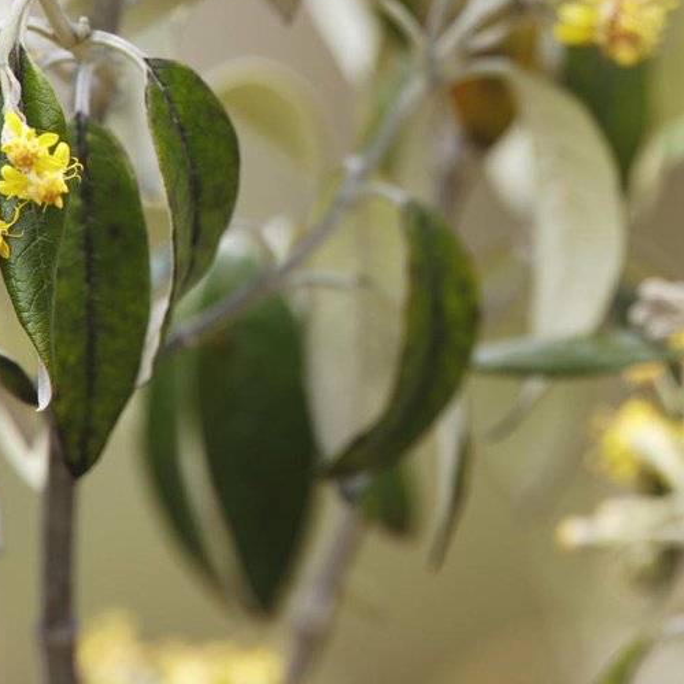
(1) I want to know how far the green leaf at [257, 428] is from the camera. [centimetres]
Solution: Approximately 52.7 cm.
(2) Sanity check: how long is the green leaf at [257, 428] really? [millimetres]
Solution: Approximately 80 mm.
